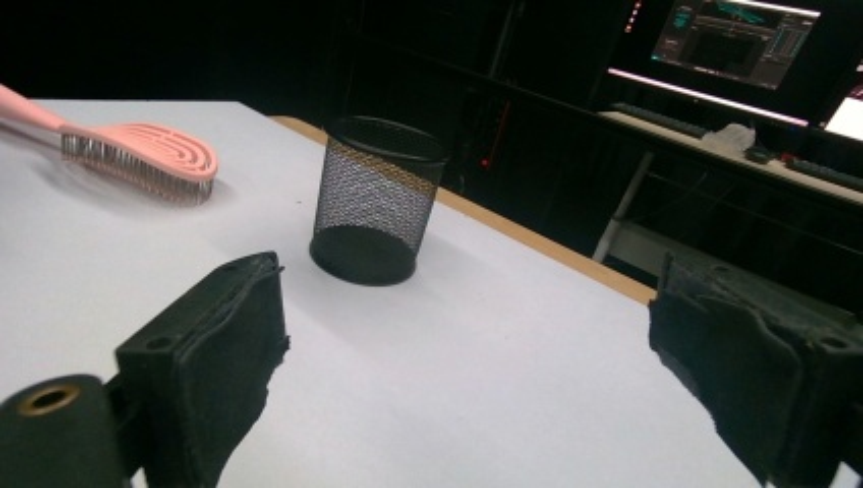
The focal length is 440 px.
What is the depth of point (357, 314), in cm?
28.1
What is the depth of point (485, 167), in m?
2.130
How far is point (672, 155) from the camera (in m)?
1.001
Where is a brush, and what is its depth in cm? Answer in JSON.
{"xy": [143, 153], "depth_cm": 32.6}
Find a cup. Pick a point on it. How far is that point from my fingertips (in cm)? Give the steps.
Where the fingertips would meet: at (465, 270), depth ≈ 11.2 cm
Cup: at (375, 200), depth ≈ 28.6 cm
Forward = object depth − fingertip depth = 28.6 − 11.2 = 17.4 cm
Right of the fingertips ≈ -4.4 cm
Down from the fingertips ≈ -3.5 cm
Straight-line distance = √(forward² + right² + down²) = √(17.4² + (-4.4)² + (-3.5)²) = 18.3 cm
